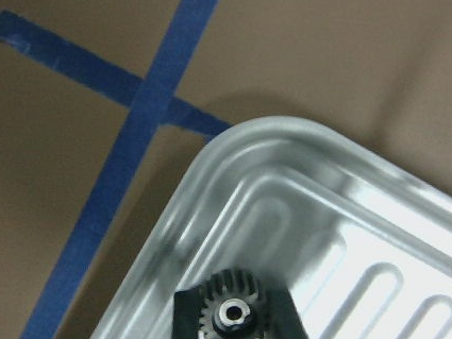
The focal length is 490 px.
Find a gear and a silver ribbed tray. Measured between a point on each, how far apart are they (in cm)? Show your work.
Gear: at (234, 303), depth ≈ 14.1 cm
Silver ribbed tray: at (398, 274), depth ≈ 15.0 cm
Difference in the image plane ≈ 5.1 cm
Depth difference = 15.0 − 14.1 = 0.9 cm
Straight-line distance = √(difference in the image plane² + depth difference²) = √(5.1² + 0.9²) = 5.2 cm
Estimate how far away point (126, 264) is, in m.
0.158
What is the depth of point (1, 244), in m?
0.160
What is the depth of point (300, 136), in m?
0.138
